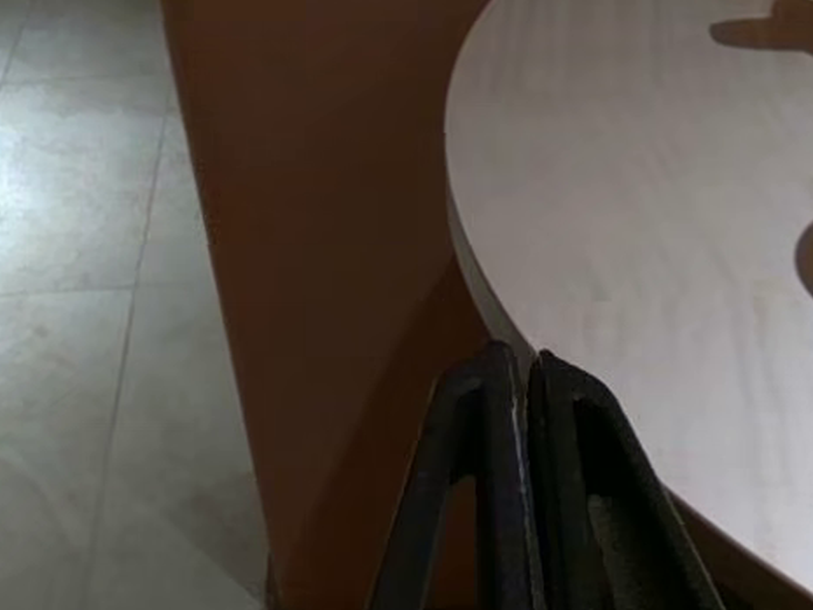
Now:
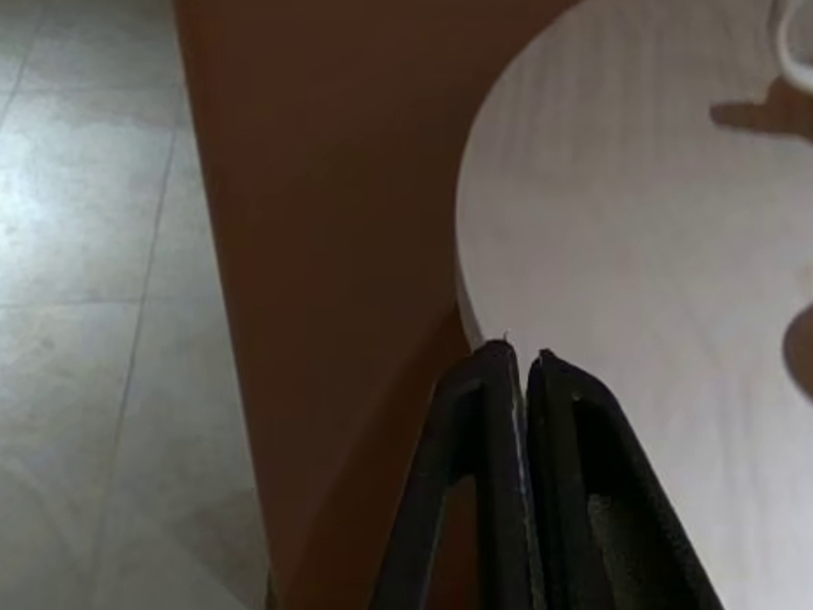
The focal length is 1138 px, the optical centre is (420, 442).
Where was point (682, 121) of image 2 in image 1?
[681, 39]
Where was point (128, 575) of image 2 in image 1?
[126, 561]
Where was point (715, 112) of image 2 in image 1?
[715, 30]
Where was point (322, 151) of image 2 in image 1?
[309, 105]
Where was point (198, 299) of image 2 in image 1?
[192, 283]
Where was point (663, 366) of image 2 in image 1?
[668, 279]
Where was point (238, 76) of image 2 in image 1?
[220, 27]
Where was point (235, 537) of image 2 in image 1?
[234, 520]
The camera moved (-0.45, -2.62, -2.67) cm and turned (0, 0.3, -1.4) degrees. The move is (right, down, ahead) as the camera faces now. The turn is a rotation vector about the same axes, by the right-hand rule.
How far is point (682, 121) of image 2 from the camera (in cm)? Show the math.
Match in image 1: (681, 39)
Lens distortion: small
Corrected for the turn = (681, 39) rotated by (0, -0.3, 1.4) degrees = (684, 46)
Parallax in y = 46 - 121 = -75 px
Pixels from centre = 46 - 442 = -396 px
Depth = (focal length * move down - pixels from centre * move ahead) / parallax = (1138 * (-2.62) - (-396) * (-2.67)) / (-75) = (-2981.56 - 1057.32) / (-75) = -4038.88 / (-75) = 53.9 cm
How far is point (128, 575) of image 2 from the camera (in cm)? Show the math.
Match in image 1: (126, 561)
Lens distortion: small
Corrected for the turn = (126, 561) rotated by (0, -0.3, 1.4) degrees = (117, 554)
Parallax in y = 554 - 575 = -21 px
Pixels from centre = 554 - 442 = 112 px
Depth = (focal length * move down - pixels from centre * move ahead) / parallax = (1138 * (-2.62) - 112 * (-2.67)) / (-21) = (-2981.56 - (-299.04)) / (-21) = -2682.52 / (-21) = 127.7 cm
